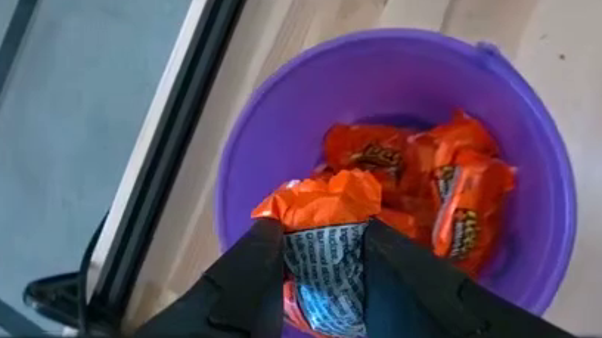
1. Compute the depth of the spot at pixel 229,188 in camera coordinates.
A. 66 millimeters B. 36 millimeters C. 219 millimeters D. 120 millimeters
C. 219 millimeters
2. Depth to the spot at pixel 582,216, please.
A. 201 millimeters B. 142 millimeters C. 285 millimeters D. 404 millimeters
C. 285 millimeters
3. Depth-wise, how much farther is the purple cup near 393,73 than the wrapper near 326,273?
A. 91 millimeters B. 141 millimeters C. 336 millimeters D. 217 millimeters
B. 141 millimeters
